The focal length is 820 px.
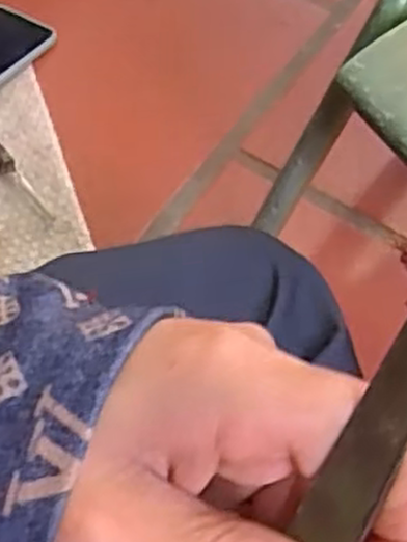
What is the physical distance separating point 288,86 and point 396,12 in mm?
302

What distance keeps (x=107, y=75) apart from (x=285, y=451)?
0.695 m

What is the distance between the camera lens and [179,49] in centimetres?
82.2

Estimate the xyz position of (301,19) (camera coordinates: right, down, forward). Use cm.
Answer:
(10.3, -26.5, 83.1)

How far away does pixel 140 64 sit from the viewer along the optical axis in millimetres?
824

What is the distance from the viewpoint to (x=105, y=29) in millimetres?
798

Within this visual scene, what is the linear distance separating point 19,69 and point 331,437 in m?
0.641

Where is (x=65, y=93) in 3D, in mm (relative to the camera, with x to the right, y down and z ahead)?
(-141, -181, 819)

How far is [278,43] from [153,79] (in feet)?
0.452

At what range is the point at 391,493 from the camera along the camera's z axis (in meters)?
0.169

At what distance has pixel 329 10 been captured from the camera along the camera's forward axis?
834 millimetres

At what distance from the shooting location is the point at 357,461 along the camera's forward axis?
171 mm

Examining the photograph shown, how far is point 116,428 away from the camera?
0.175 m

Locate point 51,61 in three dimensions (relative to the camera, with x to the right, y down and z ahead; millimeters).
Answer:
(-152, -208, 795)

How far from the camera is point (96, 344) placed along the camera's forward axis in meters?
0.182

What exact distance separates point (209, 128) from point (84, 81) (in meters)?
0.142

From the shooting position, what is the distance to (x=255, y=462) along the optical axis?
17.9 centimetres
